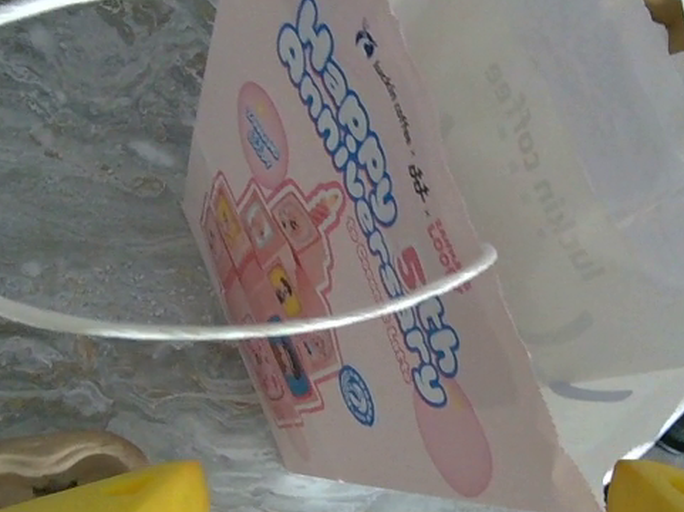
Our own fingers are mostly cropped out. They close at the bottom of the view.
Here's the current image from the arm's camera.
- What is the distance that the fingertips are from the paper bag at pixel (549, 226)? Answer in metres.
- 0.183 meters.
